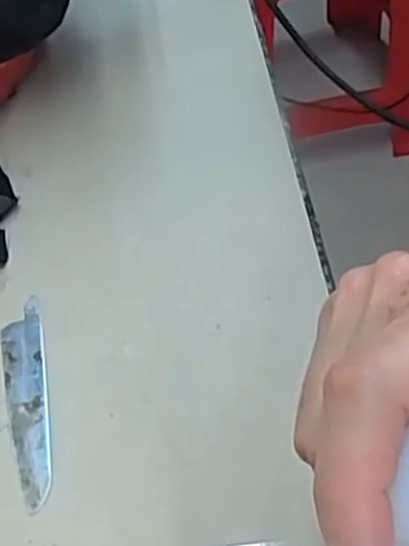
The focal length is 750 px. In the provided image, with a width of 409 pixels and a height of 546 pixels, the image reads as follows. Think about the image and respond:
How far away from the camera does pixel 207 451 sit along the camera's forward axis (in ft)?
1.130

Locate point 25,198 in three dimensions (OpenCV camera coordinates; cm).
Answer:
(-10.4, -4.3, 42.7)

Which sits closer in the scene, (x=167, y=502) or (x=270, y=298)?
(x=167, y=502)

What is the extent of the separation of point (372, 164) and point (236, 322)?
1017 mm

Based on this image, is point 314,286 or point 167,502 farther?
point 314,286

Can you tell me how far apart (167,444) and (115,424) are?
0.087ft

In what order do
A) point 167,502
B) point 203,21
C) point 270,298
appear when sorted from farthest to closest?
1. point 203,21
2. point 270,298
3. point 167,502

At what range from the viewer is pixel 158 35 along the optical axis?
507mm

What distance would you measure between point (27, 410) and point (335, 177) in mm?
1050

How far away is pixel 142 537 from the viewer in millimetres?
327

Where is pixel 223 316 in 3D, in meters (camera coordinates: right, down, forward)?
(0.009, 0.021, 0.381)

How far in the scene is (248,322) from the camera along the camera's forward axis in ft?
1.235

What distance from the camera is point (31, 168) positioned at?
0.443 meters

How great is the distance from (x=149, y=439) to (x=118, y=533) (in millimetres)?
41

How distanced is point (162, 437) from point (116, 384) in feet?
0.113

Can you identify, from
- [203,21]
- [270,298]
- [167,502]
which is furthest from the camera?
[203,21]

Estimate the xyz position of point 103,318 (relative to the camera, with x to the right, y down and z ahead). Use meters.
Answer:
(-0.052, 0.023, 0.385)

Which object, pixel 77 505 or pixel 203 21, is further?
pixel 203 21

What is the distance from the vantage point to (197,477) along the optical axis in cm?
33.9

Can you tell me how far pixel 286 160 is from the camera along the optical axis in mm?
440

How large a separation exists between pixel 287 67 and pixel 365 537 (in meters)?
1.073

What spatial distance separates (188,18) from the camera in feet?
1.676

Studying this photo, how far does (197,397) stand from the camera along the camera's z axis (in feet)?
1.178
